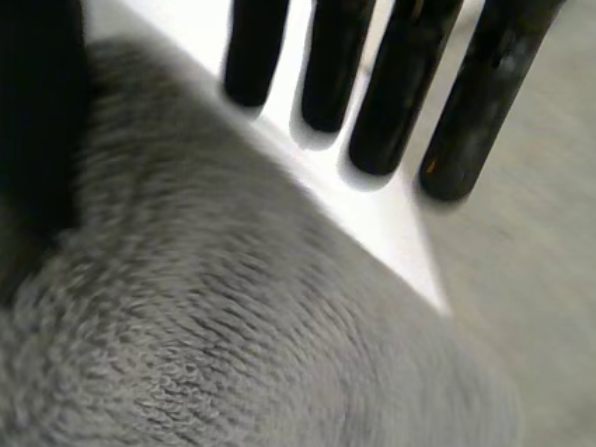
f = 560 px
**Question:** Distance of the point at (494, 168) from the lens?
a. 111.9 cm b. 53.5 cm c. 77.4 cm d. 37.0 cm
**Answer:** c

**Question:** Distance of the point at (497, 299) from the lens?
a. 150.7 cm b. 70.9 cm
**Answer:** b

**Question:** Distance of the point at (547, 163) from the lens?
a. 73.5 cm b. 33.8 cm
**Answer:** a

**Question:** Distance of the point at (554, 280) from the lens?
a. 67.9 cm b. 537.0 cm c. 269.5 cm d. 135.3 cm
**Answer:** a

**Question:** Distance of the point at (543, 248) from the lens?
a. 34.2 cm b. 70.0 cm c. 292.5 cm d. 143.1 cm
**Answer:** b

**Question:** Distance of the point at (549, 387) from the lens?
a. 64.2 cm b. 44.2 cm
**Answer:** a

